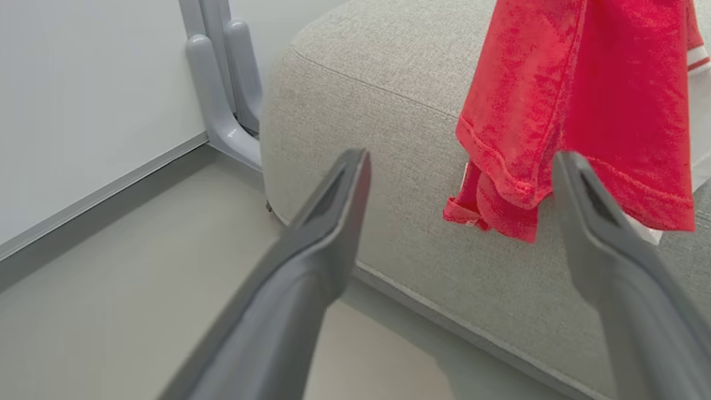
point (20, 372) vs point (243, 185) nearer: point (20, 372)
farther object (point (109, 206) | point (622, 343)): point (109, 206)
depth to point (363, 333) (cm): 60.1
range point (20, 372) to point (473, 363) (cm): 50.4
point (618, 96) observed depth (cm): 20.9
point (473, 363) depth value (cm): 56.3
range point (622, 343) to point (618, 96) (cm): 18.5
